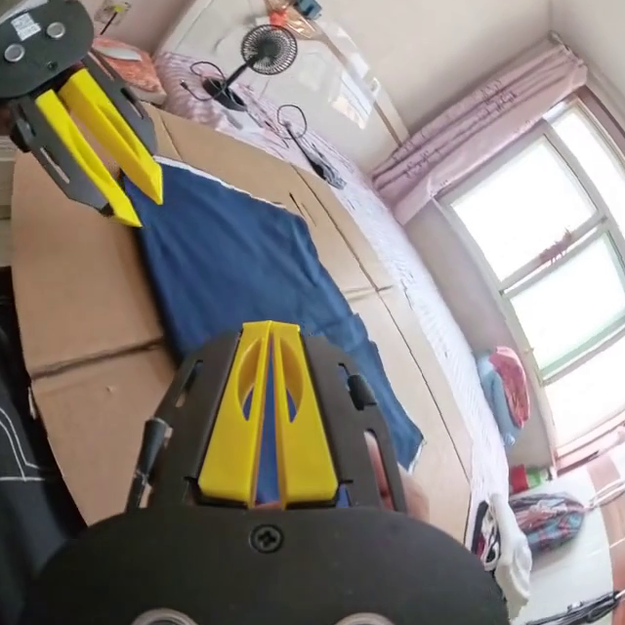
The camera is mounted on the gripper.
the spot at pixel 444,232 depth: 3.83 m
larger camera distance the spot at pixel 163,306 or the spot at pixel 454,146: the spot at pixel 454,146
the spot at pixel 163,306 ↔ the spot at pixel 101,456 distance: 0.24 m
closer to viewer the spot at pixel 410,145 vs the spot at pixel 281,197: the spot at pixel 281,197
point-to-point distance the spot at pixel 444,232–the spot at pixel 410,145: 1.38 m
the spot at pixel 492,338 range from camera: 3.58 m
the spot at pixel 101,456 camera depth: 0.24 m
